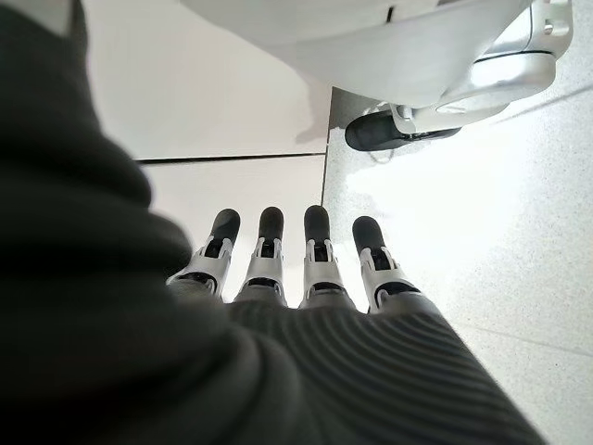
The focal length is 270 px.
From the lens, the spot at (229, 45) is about 8.0 inches away.
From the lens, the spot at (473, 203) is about 18.0 inches away.
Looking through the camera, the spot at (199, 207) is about 8.1 inches away.
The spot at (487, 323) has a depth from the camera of 19.0 inches.
